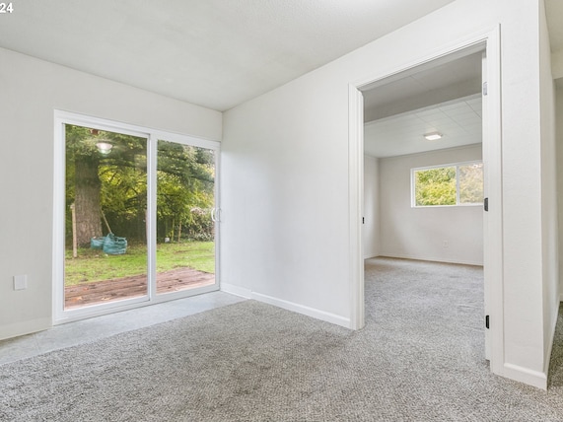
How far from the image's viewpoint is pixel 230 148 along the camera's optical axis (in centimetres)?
398

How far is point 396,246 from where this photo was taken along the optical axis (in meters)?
7.11

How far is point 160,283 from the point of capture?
3.60 meters

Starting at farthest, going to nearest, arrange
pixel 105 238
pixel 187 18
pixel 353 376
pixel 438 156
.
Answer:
pixel 438 156 → pixel 105 238 → pixel 187 18 → pixel 353 376

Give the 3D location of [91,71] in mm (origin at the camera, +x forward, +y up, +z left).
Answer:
(2942, 1403, 1913)

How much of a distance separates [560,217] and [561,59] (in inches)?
68.9

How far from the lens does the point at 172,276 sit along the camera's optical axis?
12.2ft

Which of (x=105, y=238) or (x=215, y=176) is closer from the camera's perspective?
(x=105, y=238)

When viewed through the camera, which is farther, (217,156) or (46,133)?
(217,156)

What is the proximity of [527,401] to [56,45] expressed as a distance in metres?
4.14

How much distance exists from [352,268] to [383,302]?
1.10 metres

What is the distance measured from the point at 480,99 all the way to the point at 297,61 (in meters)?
2.23

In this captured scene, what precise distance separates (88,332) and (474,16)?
389 centimetres

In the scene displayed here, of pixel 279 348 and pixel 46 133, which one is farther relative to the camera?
pixel 46 133

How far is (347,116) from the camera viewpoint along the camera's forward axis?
262 cm

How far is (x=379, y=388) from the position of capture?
5.45 ft

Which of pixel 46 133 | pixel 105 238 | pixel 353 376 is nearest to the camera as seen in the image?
pixel 353 376

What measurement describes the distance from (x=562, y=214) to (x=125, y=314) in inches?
200

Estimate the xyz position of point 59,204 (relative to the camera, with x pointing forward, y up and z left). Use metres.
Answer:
(2.90, 0.06, 2.20)

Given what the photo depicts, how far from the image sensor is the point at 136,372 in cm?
190

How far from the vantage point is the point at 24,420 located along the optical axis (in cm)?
146

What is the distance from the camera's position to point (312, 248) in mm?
2939

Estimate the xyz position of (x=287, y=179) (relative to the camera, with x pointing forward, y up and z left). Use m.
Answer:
(3.20, 0.34, -0.07)
